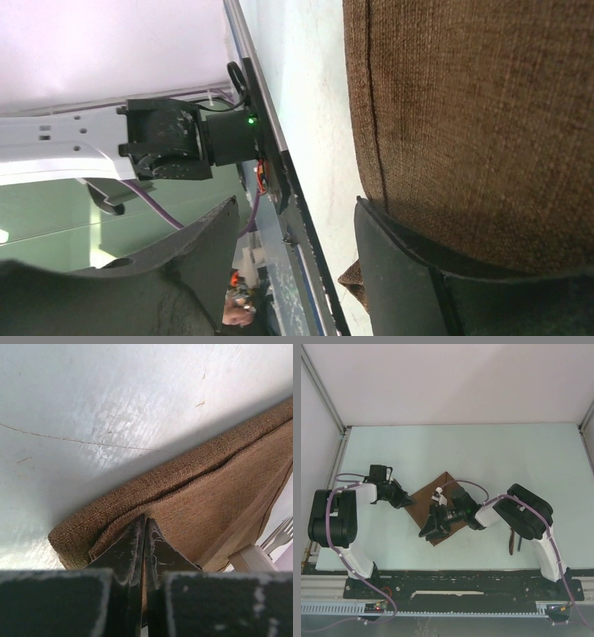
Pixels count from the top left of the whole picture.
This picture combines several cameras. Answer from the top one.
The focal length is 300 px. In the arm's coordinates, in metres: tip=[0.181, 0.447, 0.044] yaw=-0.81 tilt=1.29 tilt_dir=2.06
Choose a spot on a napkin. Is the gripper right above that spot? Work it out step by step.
Napkin: pixel (490, 126)
Spot straight below the gripper: (356, 189)
Error right in the picture ≈ 0.058 m
Error up in the picture ≈ 0.067 m
Picture right, in the arm's axes = (cos(yaw), sin(yaw)) = (cos(-0.81), sin(-0.81)) = (0.689, -0.724)
Picture up, in the arm's axes = (-sin(yaw), cos(yaw)) = (0.724, 0.689)
Move = error right · picture right + error up · picture up = 0.058 · (0.689, -0.724) + 0.067 · (0.724, 0.689) = (0.088, 0.004) m
New position = tip + move = (0.181, 0.447) + (0.088, 0.004) = (0.269, 0.451) m
Distance to move = √(0.088² + 0.004²) = 0.088 m
Lined up (within 0.02 m)? 0.088 ≥ 0.02, so no
